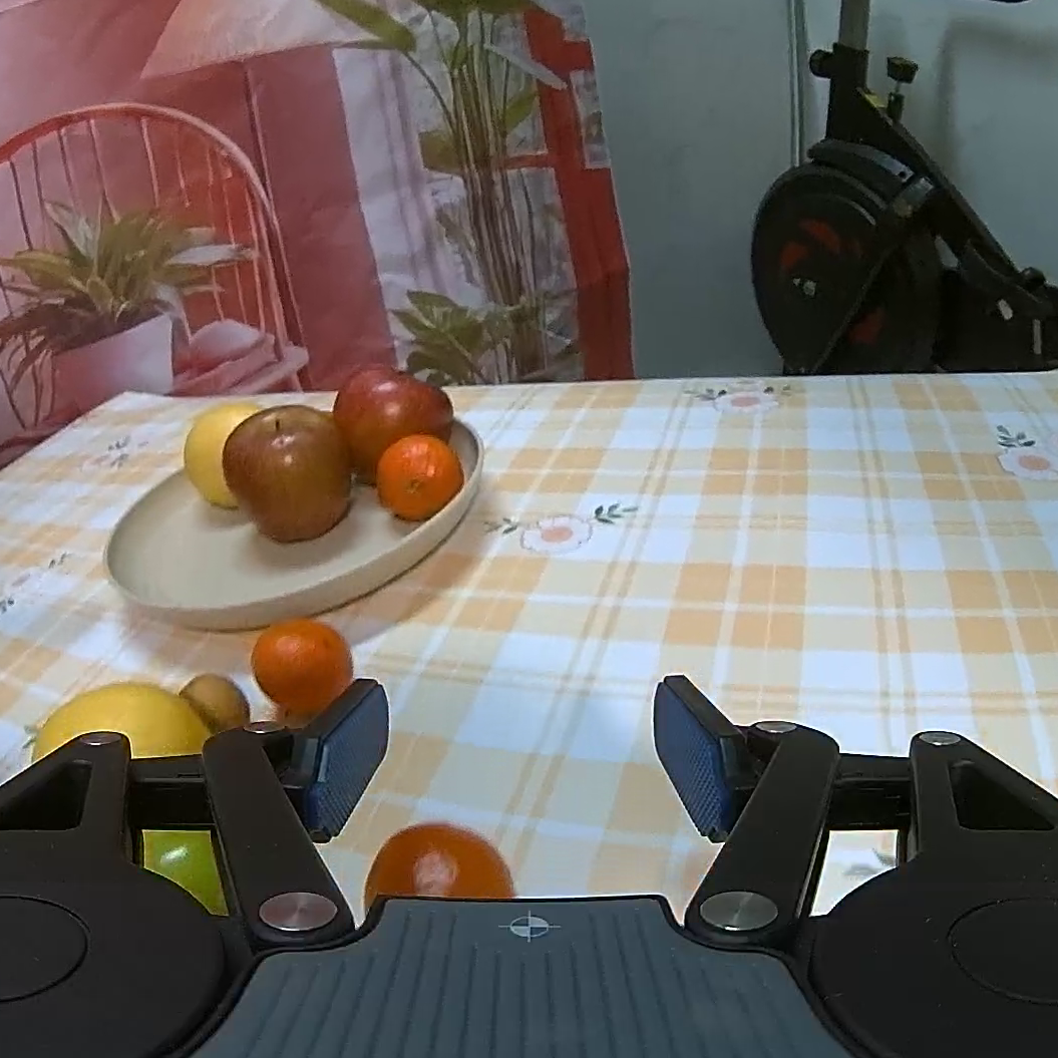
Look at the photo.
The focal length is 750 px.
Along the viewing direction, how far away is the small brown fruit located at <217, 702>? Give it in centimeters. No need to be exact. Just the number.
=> 23
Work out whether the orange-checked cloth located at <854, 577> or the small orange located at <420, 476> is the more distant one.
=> small orange
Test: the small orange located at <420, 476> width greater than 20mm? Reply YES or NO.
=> YES.
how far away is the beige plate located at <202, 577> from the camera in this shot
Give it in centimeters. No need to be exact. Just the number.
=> 34
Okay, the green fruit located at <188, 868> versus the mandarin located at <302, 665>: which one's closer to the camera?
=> green fruit
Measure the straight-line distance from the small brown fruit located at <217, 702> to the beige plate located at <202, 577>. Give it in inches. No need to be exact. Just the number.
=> 5
